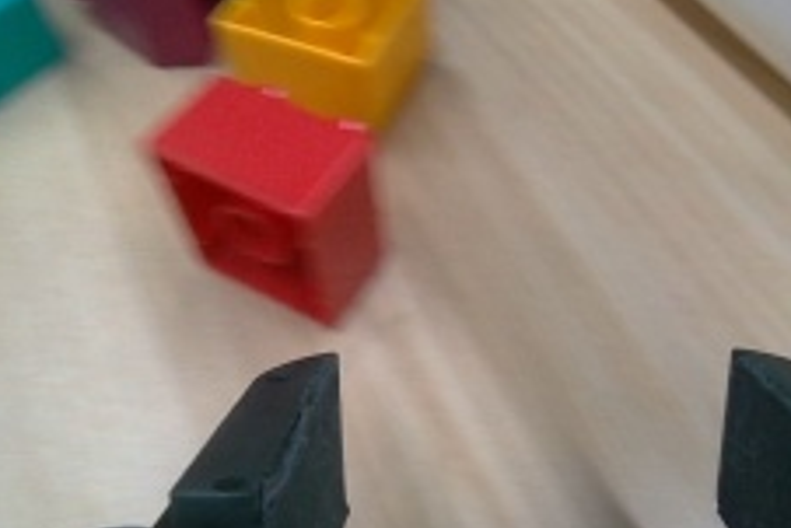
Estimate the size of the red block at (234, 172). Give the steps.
Real size ≈ 4.1 cm
Endpoints: (155, 134), (379, 242)
Apparent size = √((379 - 155)² + (242 - 134)²) = 249 px
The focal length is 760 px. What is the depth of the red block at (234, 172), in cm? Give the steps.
Distance = focal length × real size / apparent size = 760 × 4.1 / 249 = 12.5 cm
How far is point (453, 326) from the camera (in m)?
0.140
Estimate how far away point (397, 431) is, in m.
0.130
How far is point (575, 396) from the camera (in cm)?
13.4
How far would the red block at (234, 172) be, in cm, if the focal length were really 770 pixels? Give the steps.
Distance = focal length × real size / apparent size = 770 × 4.1 / 249 = 12.7 cm
